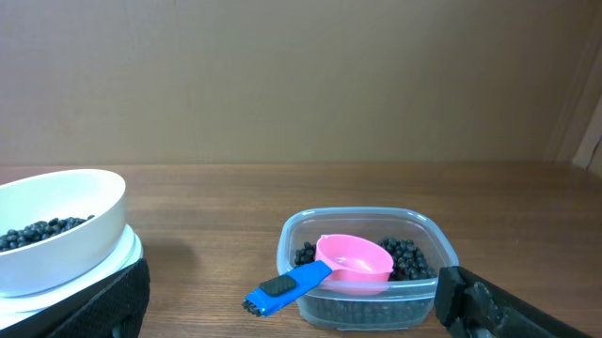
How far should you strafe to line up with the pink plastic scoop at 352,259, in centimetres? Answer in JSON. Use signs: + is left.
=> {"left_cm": -5.6}
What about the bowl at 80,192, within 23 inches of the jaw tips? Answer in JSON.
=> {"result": true}
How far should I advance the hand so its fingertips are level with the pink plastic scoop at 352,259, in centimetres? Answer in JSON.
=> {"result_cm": 18.2}
